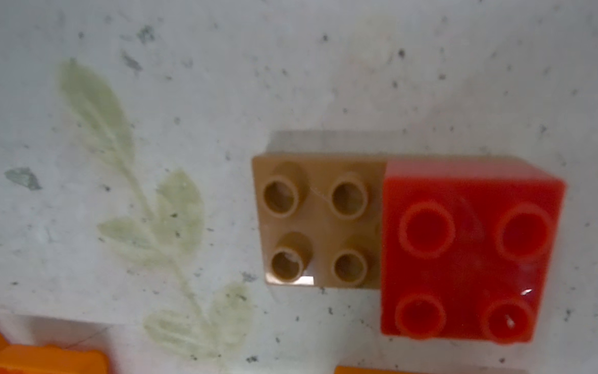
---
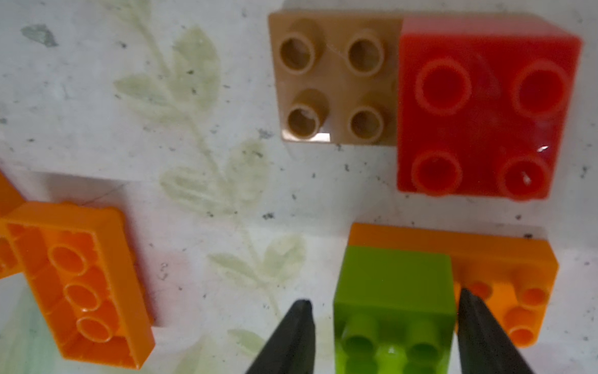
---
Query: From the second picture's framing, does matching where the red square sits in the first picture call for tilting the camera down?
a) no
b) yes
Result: a) no
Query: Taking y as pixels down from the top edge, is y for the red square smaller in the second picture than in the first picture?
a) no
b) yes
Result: b) yes
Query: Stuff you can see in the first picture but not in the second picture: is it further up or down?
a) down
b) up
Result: b) up
